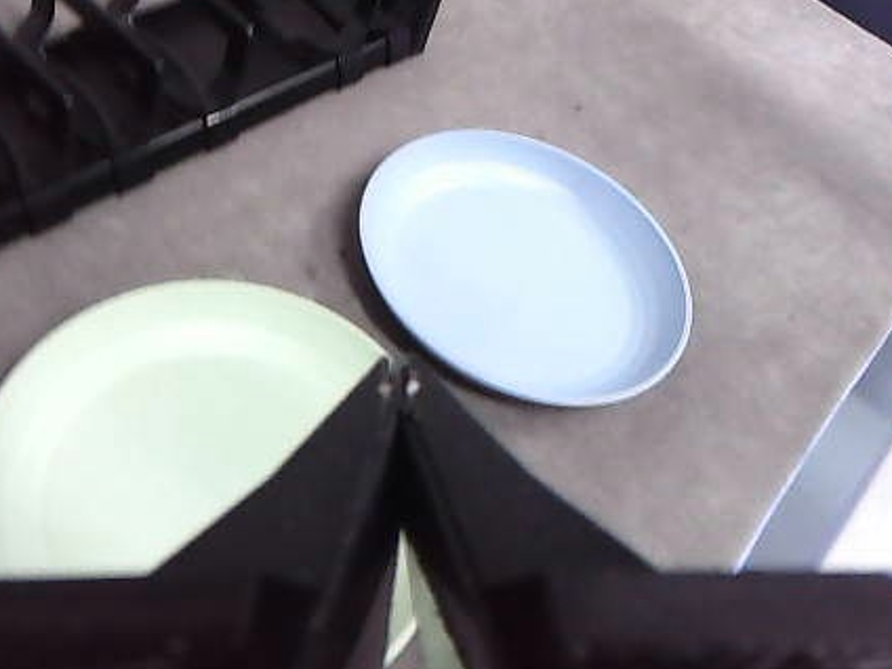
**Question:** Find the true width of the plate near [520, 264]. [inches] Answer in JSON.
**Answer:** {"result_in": 7.9}

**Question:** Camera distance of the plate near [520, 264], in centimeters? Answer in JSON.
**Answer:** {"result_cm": 56.7}

